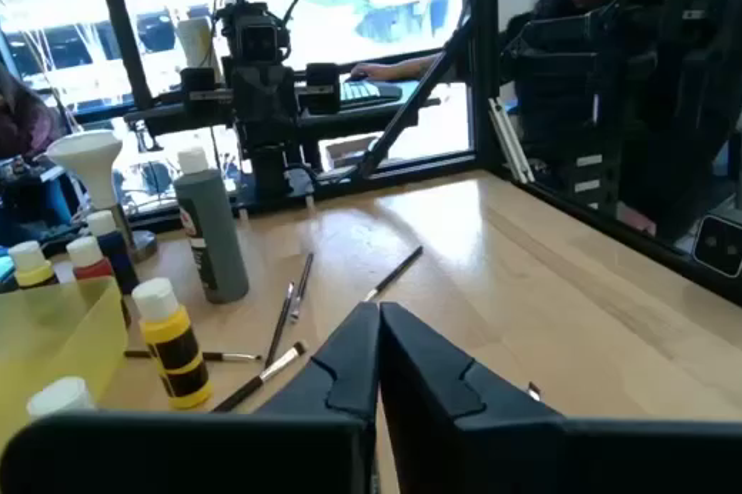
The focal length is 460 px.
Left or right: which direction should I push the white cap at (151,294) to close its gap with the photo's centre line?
right
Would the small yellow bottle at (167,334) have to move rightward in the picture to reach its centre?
yes
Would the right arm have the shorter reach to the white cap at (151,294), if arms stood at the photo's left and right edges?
no
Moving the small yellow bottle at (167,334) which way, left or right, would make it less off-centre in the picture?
right
